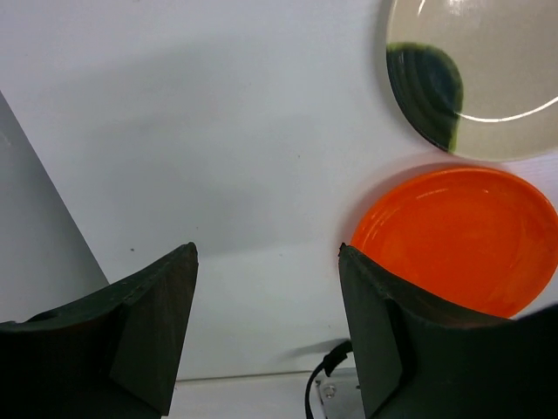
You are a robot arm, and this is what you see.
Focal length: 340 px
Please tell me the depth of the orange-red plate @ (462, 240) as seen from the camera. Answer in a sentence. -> It's about 258 millimeters away.
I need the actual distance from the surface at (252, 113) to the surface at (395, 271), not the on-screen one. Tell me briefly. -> Roughly 166 millimeters.
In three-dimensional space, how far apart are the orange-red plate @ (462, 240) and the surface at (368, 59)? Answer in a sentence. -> My estimate is 151 millimeters.
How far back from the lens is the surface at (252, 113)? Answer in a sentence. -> The camera is 237 millimeters from the surface at (252, 113).
